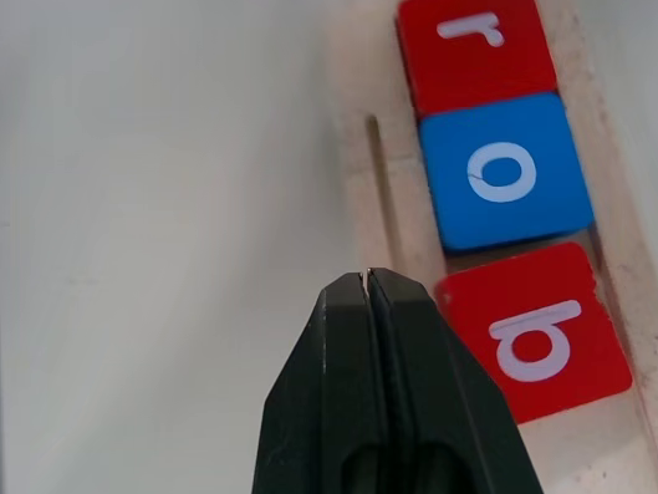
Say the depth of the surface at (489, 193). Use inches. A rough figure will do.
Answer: By my estimate, the surface at (489, 193) is 4 inches from the camera.
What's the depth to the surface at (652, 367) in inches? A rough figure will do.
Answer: The camera is separated from the surface at (652, 367) by 4 inches.
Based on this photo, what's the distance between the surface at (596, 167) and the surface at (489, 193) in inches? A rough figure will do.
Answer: As the crow flies, the surface at (596, 167) to the surface at (489, 193) is 1 inch.
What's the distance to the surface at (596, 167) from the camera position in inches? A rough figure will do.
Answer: The surface at (596, 167) sits 4 inches from the camera.
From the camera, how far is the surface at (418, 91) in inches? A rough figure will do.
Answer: Measured from the camera, the surface at (418, 91) is 4 inches away.
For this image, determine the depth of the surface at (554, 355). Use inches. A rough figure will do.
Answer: The surface at (554, 355) is at a depth of 4 inches.
